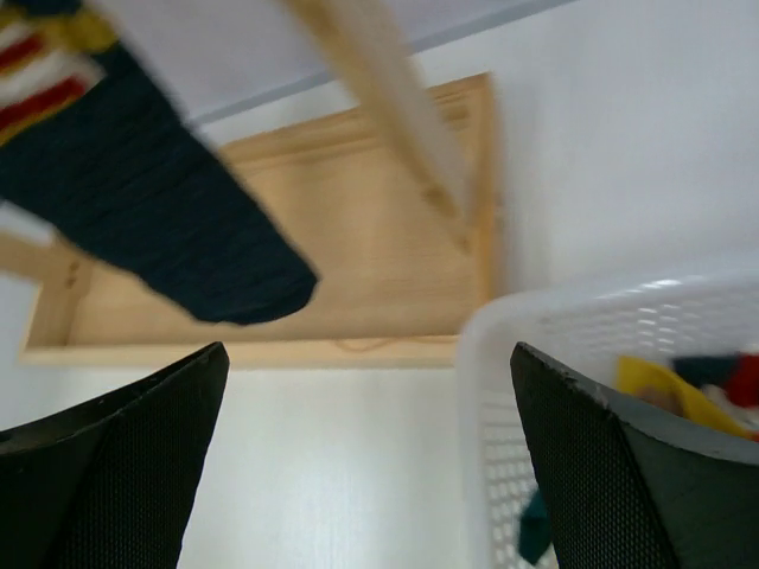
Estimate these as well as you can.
> Does reaching the white basket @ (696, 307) mean moving the hand left or right?
A. right B. left
A. right
> depth from camera for the white basket
A. 146mm B. 249mm
B. 249mm
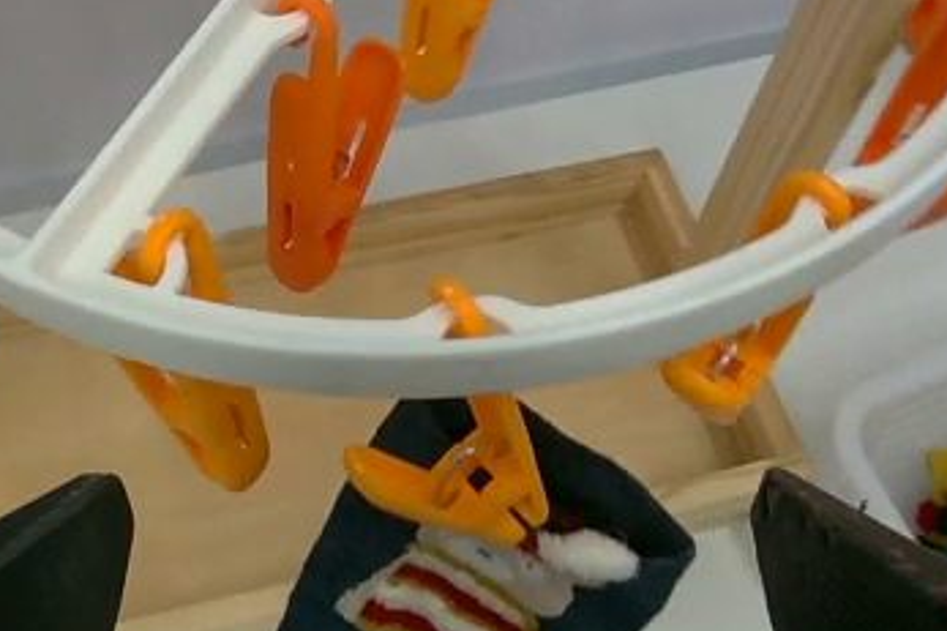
> Does reaching the orange clip @ (503, 503) mean moving the hand left or right?
A. right B. left
A. right
> depth from camera for the orange clip @ (503, 503)
A. 230mm B. 112mm
A. 230mm
